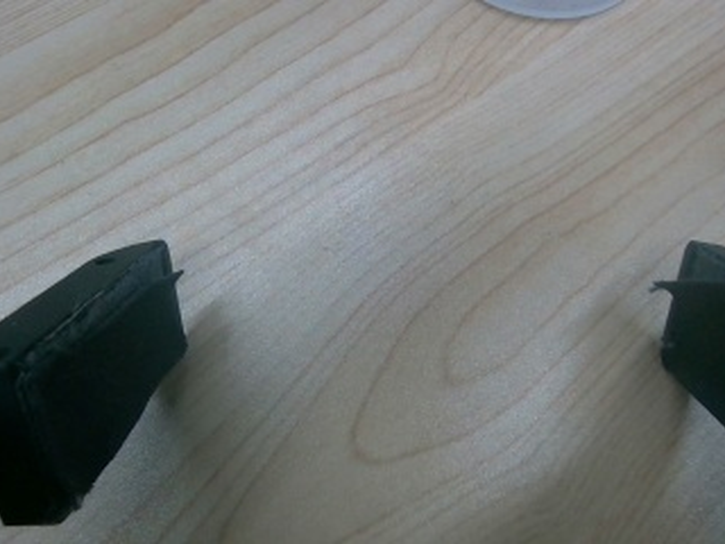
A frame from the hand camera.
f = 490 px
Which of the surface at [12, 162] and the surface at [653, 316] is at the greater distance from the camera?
the surface at [12, 162]
